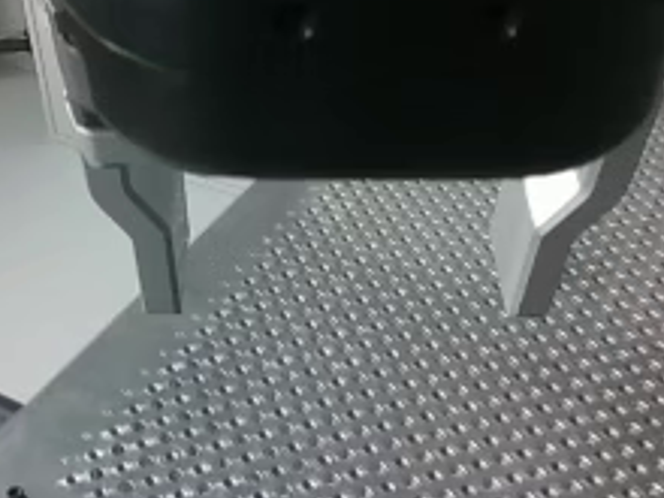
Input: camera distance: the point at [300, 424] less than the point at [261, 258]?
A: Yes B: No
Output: A: Yes
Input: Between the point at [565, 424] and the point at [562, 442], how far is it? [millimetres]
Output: 14 mm
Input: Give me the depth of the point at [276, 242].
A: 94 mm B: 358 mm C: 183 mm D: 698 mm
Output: D: 698 mm
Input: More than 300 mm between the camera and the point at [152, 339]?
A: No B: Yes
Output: B: Yes
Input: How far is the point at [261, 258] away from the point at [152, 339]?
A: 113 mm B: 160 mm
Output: A: 113 mm
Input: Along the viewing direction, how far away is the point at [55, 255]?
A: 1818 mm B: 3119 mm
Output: A: 1818 mm
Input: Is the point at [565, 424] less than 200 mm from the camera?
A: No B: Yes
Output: A: No
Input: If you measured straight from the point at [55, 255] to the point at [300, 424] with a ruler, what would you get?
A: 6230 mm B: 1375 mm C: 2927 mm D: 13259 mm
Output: B: 1375 mm
